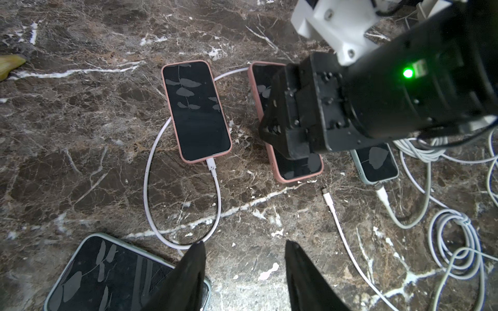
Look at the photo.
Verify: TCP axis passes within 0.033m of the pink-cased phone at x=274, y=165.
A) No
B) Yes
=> A)
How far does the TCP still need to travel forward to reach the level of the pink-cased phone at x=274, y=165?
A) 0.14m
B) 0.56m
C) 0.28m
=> A)
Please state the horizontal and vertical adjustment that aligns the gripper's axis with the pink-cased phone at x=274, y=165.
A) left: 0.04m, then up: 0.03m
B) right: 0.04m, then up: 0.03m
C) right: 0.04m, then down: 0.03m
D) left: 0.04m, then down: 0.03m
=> C)
